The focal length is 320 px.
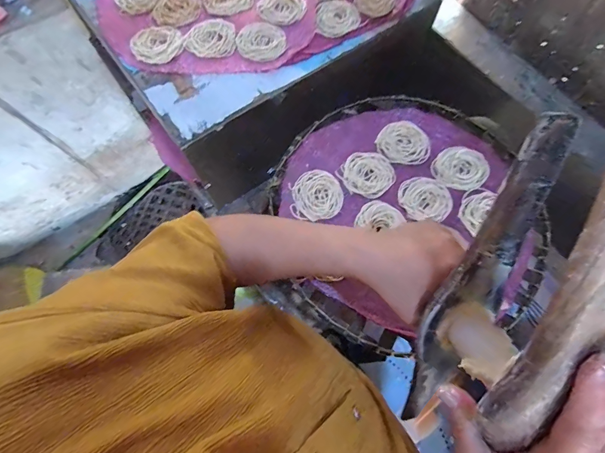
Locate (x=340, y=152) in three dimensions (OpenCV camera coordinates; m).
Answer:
(0.058, -0.113, 0.489)

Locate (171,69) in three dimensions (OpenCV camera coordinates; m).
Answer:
(-0.196, -0.237, 0.490)

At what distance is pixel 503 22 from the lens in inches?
27.39

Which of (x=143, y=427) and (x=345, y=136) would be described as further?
(x=345, y=136)

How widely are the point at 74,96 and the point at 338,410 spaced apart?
113.8cm

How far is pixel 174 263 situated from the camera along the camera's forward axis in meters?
0.276

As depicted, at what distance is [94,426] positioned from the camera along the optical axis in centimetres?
17.5

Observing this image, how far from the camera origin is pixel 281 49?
50.8 centimetres

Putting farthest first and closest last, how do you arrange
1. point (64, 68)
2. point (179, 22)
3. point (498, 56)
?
1. point (64, 68)
2. point (498, 56)
3. point (179, 22)

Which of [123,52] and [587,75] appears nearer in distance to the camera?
[123,52]

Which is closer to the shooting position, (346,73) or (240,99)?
(240,99)

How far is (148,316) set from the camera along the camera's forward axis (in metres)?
0.222

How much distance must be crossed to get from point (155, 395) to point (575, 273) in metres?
0.228

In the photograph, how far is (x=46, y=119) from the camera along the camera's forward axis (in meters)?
0.983

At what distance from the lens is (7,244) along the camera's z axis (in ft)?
4.260

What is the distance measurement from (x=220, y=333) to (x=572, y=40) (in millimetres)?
813

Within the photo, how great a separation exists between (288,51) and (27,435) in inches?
20.63

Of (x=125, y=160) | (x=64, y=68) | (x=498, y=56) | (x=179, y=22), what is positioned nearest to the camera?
(x=179, y=22)

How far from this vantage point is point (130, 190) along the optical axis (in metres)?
1.501

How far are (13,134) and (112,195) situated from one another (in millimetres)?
497

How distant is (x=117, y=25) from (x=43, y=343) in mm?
530

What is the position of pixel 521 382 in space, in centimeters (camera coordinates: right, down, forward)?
(11.4, 8.1, 16.6)

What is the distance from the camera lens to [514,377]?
0.557 feet
